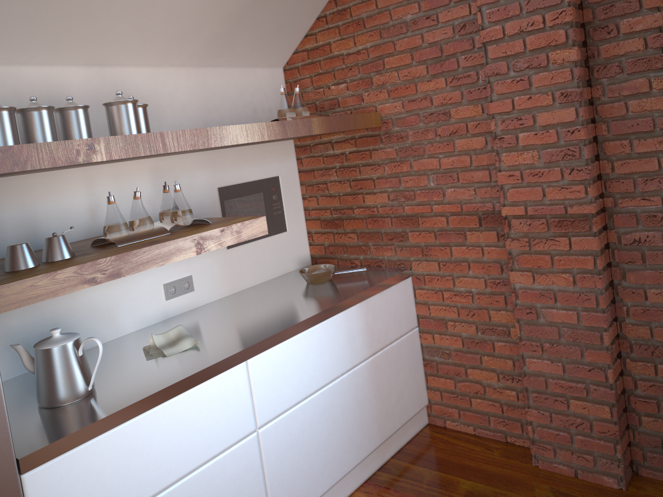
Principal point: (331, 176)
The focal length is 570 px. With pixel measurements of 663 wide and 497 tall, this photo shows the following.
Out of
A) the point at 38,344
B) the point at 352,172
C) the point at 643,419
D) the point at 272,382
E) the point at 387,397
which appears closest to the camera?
the point at 38,344

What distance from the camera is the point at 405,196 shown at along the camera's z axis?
299 centimetres

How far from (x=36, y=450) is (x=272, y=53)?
2259 mm

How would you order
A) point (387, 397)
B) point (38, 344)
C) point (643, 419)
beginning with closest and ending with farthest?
point (38, 344) < point (643, 419) < point (387, 397)

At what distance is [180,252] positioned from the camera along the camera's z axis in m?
2.03

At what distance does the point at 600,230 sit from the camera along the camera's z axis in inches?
92.8

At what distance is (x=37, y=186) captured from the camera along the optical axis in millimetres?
2303

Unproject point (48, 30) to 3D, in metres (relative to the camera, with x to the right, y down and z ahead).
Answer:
(-1.10, -0.57, 2.22)

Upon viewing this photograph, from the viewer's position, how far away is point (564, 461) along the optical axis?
2495mm

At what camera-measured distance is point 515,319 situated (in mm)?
2560

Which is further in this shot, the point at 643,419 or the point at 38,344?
the point at 643,419

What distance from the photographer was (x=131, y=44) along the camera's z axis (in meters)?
2.55

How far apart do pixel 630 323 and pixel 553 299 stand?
320 millimetres

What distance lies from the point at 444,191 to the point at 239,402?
140cm

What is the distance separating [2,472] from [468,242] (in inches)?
81.6

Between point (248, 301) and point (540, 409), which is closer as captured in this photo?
point (540, 409)

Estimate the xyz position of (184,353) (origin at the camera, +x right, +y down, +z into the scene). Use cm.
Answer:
(-56, 68, 219)

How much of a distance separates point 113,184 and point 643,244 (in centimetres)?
226

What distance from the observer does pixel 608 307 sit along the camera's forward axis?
7.75 feet

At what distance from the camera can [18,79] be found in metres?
2.28

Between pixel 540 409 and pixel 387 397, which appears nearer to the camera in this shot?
pixel 540 409

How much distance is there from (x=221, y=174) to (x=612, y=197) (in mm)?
1868

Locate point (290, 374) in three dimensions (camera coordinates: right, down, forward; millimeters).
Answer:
(-167, 803, 2316)
